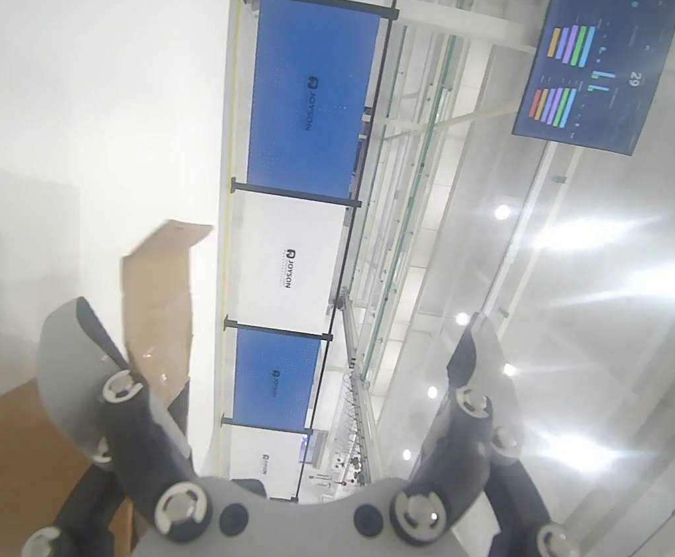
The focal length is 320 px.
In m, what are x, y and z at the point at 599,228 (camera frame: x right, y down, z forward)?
(3.102, -0.590, 3.975)

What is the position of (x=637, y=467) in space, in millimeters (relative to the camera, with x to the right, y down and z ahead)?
(3827, 2381, 3912)

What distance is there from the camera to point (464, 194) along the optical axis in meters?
5.113

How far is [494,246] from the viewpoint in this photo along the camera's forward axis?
478.7 cm

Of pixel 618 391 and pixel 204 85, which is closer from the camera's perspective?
pixel 204 85

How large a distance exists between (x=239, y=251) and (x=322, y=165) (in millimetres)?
1159

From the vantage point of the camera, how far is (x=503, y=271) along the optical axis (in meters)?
4.573

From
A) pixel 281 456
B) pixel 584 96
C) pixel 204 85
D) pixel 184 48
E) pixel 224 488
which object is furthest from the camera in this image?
pixel 281 456

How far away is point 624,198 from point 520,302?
167.8cm

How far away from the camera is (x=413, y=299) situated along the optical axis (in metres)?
5.949

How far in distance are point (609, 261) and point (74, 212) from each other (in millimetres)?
5066

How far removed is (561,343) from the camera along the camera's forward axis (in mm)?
4433

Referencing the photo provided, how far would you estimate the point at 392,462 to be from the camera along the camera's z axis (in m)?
6.169

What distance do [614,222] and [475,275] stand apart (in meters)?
1.743

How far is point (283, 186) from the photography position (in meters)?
2.950

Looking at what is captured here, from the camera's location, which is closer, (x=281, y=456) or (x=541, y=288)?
(x=281, y=456)

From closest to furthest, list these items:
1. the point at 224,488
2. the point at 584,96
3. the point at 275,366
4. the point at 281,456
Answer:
1. the point at 224,488
2. the point at 584,96
3. the point at 275,366
4. the point at 281,456

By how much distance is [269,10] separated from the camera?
8.401 ft

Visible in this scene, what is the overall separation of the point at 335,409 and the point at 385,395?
1113mm

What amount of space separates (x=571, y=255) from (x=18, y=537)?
5163mm

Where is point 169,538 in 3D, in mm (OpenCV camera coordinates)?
(-30, 46, 49)

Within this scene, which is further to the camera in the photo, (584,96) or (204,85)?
(584,96)

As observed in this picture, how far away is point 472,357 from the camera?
10.3 cm
